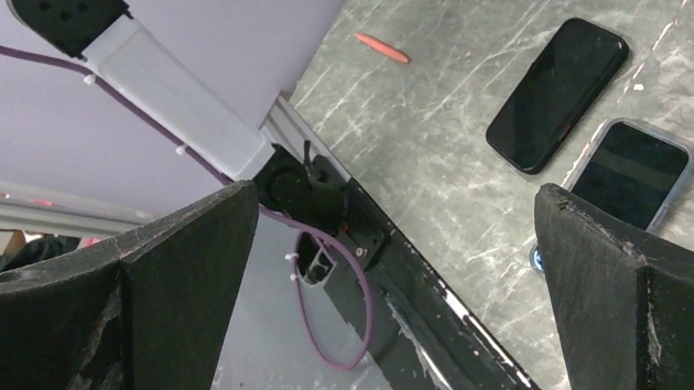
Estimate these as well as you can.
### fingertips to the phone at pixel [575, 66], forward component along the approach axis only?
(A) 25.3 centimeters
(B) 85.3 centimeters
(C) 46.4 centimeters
A

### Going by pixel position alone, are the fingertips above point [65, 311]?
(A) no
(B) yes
B

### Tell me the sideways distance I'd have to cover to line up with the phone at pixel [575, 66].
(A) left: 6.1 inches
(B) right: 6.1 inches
B

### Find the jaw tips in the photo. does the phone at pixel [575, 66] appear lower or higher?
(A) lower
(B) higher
B

